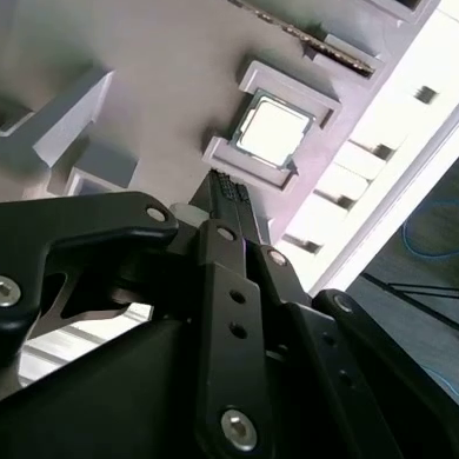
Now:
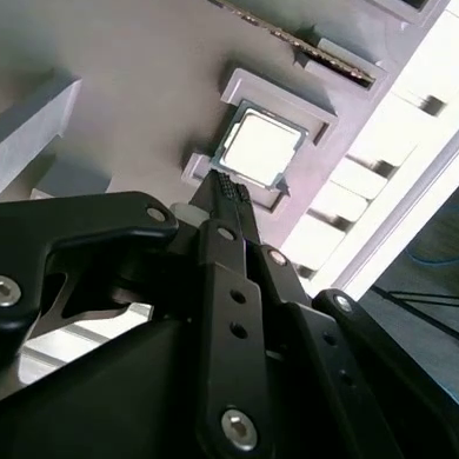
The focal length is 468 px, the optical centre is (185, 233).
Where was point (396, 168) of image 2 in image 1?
[393, 151]
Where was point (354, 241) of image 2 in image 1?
[356, 218]
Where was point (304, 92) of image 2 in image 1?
[312, 82]
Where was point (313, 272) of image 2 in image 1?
[318, 247]
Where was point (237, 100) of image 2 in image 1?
[252, 89]
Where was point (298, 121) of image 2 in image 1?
[306, 108]
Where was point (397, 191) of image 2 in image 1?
[394, 172]
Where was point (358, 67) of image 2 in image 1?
[359, 59]
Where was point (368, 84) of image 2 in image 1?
[369, 74]
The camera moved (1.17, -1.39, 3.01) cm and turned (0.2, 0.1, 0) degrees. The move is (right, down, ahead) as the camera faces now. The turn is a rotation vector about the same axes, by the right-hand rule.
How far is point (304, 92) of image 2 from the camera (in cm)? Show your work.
Match in image 1: (312, 82)
Lens distortion: small
Without the rotation = (312, 82) rotated by (-0.2, -0.1, 0) degrees = (311, 84)
Disparity in y = 84 - 92 = -8 px, too small to triangulate
Depth ~ 23.0 cm
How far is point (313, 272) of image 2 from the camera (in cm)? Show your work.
Match in image 1: (318, 247)
Lens distortion: small
Without the rotation = (318, 247) rotated by (-0.2, -0.1, 0) degrees = (317, 249)
Disparity in y = 249 - 272 = -23 px
Pixels from centre = 249 - 233 = 16 px
Depth = (focal length * move down - pixels from centre * move ahead) / disparity = (468 * (-1.39) - 16 * 3.01) / (-23) = (-650.52 - 48.16) / (-23) = -698.68 / (-23) = 30.4 cm
